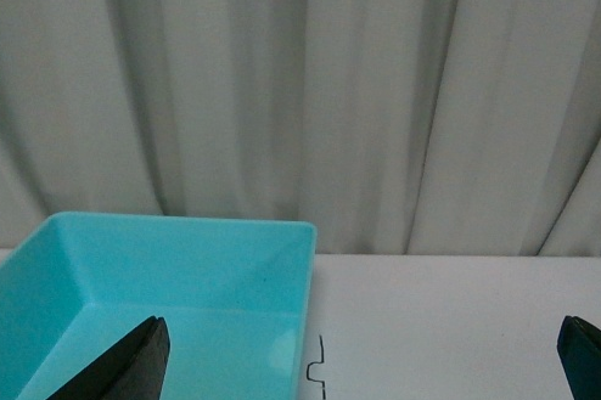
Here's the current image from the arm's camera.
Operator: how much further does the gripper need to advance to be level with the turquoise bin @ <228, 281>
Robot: 0.295 meters.
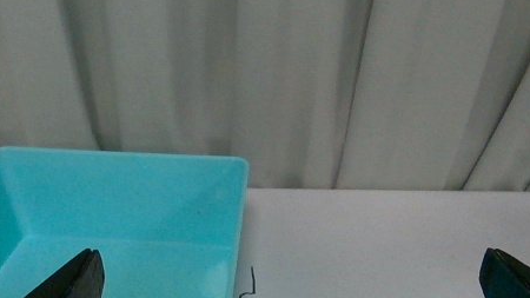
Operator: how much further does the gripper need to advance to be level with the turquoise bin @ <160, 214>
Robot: 0.296 meters.
